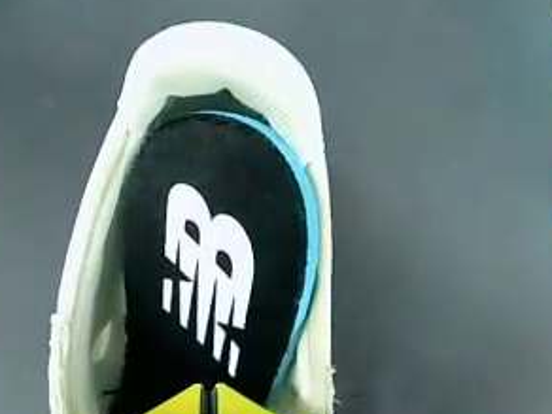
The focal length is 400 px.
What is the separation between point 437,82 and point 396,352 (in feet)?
0.510

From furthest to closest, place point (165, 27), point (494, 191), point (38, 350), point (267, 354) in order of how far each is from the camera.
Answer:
point (494, 191) > point (165, 27) > point (38, 350) > point (267, 354)

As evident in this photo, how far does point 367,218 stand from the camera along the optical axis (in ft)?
0.658

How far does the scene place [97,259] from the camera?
0.328 ft

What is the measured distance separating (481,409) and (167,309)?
0.213 metres

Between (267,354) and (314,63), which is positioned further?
(314,63)

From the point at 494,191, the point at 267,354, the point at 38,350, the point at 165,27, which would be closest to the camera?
the point at 267,354

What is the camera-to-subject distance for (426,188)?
0.683 ft

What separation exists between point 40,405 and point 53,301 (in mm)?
60

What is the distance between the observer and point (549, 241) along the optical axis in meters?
0.223

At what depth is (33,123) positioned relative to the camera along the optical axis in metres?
0.177

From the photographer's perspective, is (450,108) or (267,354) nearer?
(267,354)

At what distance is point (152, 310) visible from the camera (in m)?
0.110

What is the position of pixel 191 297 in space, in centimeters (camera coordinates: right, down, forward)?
(-2.3, 2.5, 10.7)

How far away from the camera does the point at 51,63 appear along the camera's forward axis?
18.2 centimetres

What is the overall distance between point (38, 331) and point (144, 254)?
0.112 meters

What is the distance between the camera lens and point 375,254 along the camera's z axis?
0.199 m

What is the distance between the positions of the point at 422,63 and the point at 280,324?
0.610 ft

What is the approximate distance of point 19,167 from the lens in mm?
173

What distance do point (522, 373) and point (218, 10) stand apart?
11.45 inches

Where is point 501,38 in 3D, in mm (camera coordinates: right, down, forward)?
(165, -121, 234)

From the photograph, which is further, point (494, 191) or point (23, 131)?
point (494, 191)

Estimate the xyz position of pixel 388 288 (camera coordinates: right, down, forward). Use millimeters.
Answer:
(59, 41, 199)
